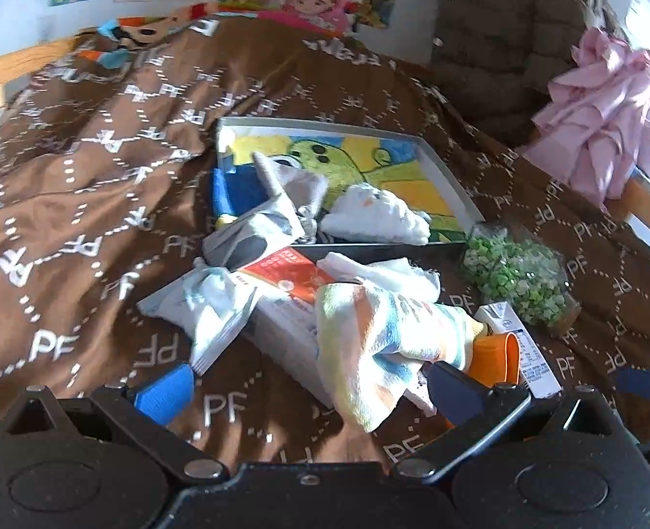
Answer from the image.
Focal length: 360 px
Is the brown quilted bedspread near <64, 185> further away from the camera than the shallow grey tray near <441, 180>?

no

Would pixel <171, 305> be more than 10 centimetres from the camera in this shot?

yes

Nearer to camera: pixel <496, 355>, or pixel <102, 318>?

pixel <102, 318>

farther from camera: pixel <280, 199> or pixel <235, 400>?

pixel <280, 199>

